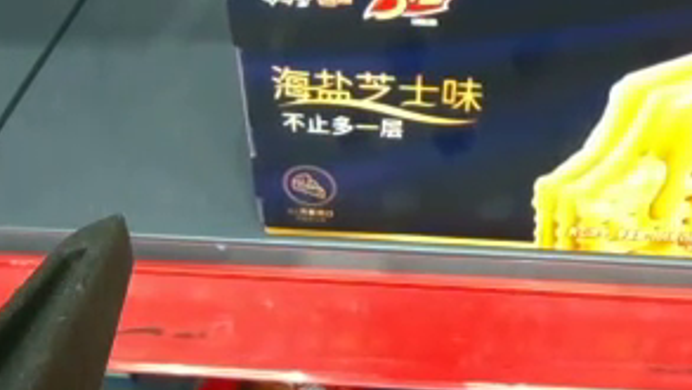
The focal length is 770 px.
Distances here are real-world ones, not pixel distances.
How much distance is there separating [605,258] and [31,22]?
10.53 inches

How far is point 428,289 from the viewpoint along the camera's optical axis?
0.237 metres

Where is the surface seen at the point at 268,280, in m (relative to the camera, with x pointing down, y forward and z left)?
(0.027, 0.243, 0.024)

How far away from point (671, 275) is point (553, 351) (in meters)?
0.043

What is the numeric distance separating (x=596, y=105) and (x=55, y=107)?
20.6 cm

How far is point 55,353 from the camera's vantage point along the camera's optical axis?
0.092 m

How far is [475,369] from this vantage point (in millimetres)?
248

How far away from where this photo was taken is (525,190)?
0.225 m

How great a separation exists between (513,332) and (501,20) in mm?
99

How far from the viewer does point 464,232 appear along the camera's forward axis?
23.8 cm

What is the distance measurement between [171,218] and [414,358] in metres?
0.092

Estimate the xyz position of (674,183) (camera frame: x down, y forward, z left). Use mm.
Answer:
(-3, 216, -93)

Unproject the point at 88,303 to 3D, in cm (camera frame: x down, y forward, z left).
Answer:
(1.5, 10.3, 3.4)

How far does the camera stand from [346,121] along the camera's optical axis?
217 millimetres

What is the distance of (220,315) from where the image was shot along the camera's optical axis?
0.250 metres

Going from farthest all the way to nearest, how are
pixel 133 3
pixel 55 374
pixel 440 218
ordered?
pixel 133 3, pixel 440 218, pixel 55 374

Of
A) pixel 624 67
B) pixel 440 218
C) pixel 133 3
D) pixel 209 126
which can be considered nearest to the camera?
pixel 624 67

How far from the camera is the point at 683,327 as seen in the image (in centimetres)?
23.3

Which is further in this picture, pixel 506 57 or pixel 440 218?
pixel 440 218

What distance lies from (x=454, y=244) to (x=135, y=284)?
10.3 cm

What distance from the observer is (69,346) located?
9.6cm

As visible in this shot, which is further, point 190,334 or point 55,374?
point 190,334

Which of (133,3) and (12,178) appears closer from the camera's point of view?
(12,178)
